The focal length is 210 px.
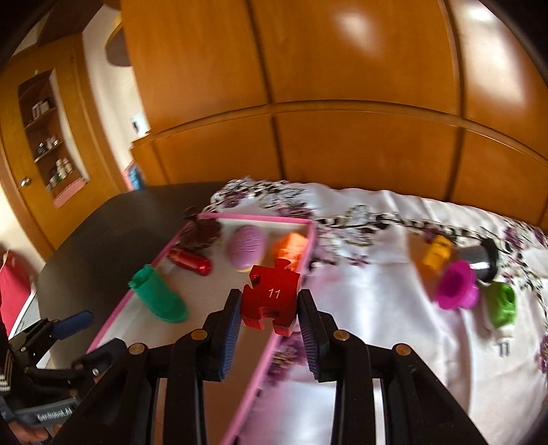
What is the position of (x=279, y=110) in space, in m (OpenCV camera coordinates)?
(0.021, -0.254, 0.362)

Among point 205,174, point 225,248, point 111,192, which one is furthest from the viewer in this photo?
point 111,192

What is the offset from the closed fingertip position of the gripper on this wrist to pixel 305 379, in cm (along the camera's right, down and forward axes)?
(2.9, 8.0, 1.5)

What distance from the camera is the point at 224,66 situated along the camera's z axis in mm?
317

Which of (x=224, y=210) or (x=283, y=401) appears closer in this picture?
(x=283, y=401)

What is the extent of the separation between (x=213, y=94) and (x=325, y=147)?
0.27 meters

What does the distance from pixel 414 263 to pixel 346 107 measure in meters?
0.29

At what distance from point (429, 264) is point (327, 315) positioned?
174 millimetres

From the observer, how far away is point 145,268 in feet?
0.66

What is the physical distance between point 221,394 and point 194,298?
11.8 centimetres

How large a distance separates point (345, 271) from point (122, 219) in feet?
1.86

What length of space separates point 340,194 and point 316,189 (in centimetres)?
5.0

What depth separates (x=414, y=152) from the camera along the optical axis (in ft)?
1.01

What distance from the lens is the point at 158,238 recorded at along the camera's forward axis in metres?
0.36

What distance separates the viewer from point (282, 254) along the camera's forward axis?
0.21 m

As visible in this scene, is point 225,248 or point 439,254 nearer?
point 439,254

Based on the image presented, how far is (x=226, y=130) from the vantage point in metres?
0.43

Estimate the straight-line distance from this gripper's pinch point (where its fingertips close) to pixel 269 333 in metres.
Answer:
0.07

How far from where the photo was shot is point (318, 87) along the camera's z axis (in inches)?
11.85

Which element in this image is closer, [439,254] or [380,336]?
[380,336]

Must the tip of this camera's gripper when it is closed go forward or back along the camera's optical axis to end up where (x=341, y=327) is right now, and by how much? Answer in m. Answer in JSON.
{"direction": "forward", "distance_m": 0.046}

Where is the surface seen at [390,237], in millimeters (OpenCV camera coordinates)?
(160, -2, 246)

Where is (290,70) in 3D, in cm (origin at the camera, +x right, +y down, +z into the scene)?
(3.8, -30.8, 29.4)

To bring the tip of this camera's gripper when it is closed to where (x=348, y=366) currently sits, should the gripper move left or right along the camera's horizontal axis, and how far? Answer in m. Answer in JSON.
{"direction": "right", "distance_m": 0.026}

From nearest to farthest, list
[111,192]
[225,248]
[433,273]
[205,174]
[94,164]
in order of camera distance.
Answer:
[433,273], [225,248], [205,174], [94,164], [111,192]

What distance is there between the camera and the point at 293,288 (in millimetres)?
115

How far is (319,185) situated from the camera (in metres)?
0.38
